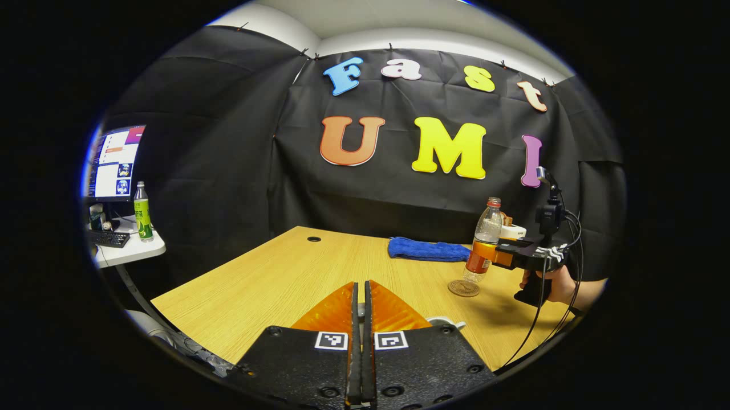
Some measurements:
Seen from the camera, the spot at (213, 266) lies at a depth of 62 centimeters.
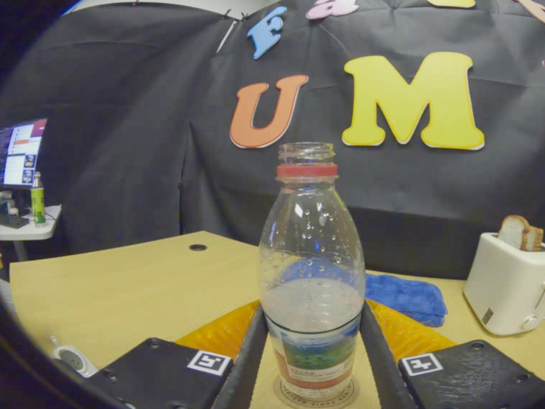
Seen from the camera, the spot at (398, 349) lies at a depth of 7 centimeters.
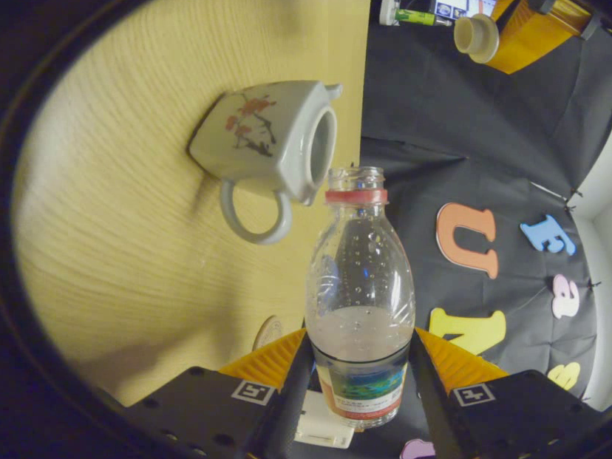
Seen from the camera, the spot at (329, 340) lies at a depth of 10 centimeters.
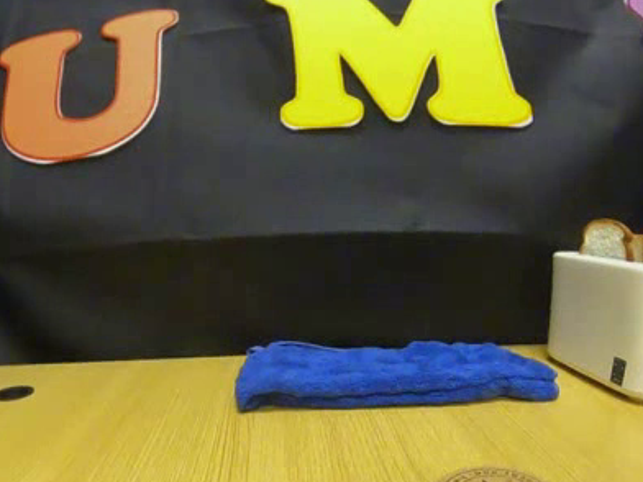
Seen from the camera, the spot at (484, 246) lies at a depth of 67 centimeters.
